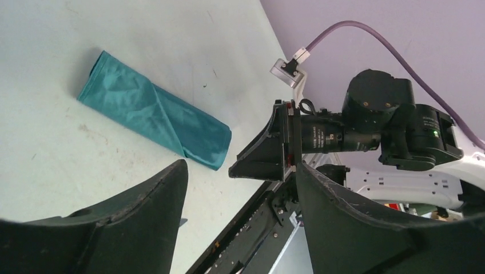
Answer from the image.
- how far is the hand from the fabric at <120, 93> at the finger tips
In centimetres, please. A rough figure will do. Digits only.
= 28
